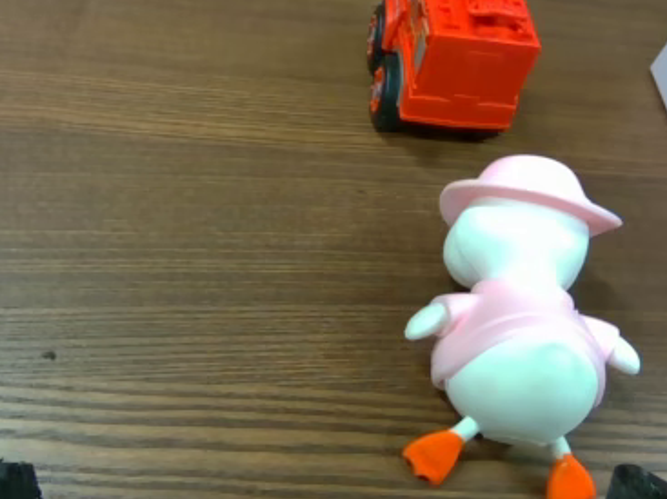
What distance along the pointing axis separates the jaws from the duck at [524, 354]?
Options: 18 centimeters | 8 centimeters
8 centimeters
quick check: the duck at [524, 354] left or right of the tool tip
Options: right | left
right
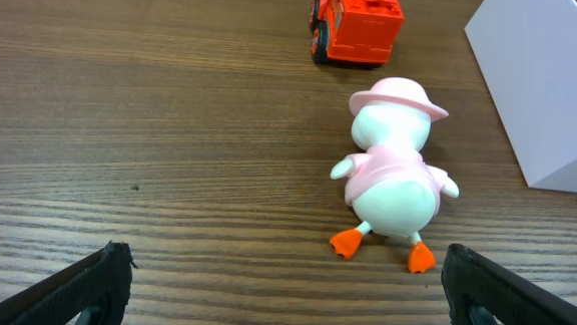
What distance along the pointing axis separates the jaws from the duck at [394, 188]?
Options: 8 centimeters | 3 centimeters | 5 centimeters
8 centimeters
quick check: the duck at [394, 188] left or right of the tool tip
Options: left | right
right
